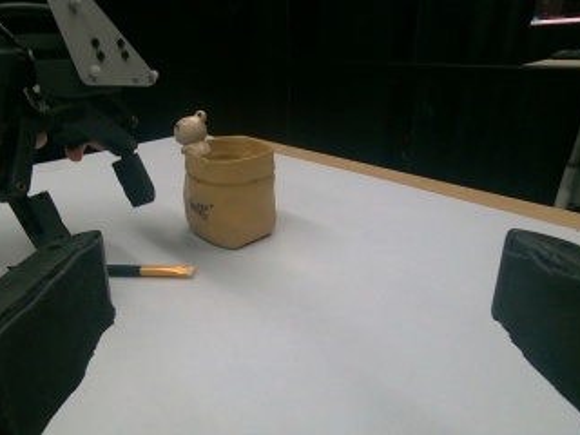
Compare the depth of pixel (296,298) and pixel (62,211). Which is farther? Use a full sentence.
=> Measured from the camera, the farther of pixel (296,298) and pixel (62,211) is pixel (62,211).
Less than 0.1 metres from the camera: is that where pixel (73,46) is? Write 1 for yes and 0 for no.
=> 0
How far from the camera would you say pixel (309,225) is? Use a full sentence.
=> Along the camera's viewing axis, pixel (309,225) is 0.368 metres out.
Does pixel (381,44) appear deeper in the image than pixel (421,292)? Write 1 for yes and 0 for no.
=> 1
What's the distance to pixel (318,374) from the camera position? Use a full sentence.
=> Pixel (318,374) lies at roughly 0.206 metres from the camera.
